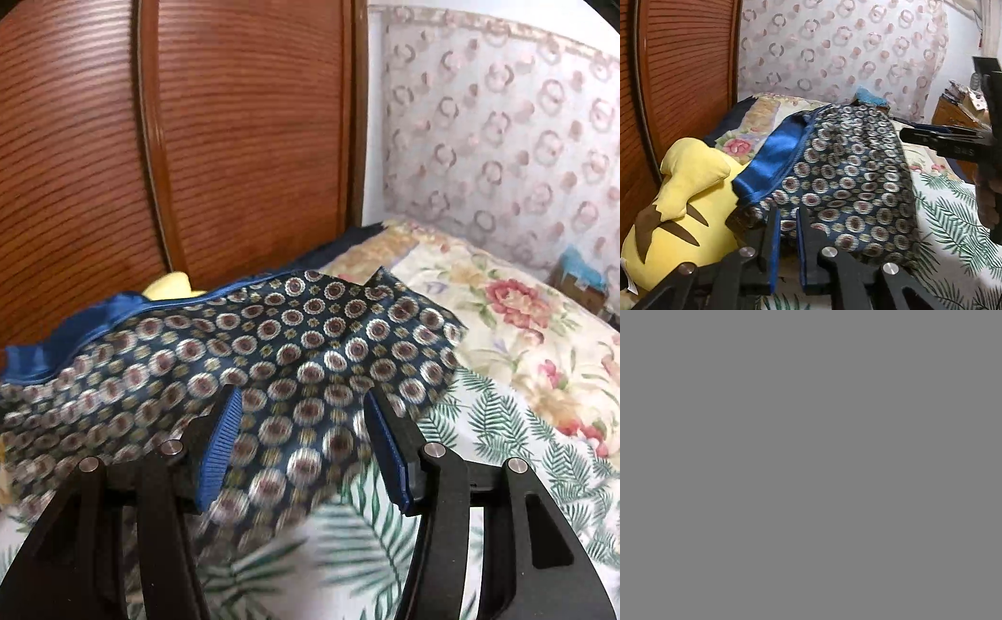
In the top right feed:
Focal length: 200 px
Question: farther from camera: the wardrobe at (629, 76) or the yellow plush toy at (677, 205)?
Answer: The wardrobe.

Question: farther from camera: the spot at pixel (866, 9) or the spot at pixel (704, 6)?
Answer: The spot at pixel (866, 9).

Question: farther from camera: the spot at pixel (860, 242) or the spot at pixel (625, 133)?
Answer: The spot at pixel (625, 133).

Question: farther from camera: the spot at pixel (953, 151) or the spot at pixel (842, 62)?
Answer: The spot at pixel (842, 62).

